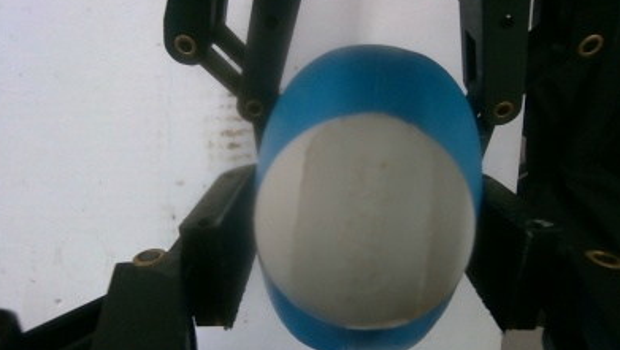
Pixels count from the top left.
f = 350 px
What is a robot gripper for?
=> Grasping and holding objects
Farther one, point (179, 92) or the cap seen at (367, 227)? Answer in JSON.
=> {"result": "point (179, 92)"}
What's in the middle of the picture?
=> It looks like a blue bottle with a round white cap, seen end-on.
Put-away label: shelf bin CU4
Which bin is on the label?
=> The label says bin CU4.
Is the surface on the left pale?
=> Yes, it's whitish
Range to point (284, 170) in mm? Answer in JSON.
=> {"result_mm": 68}
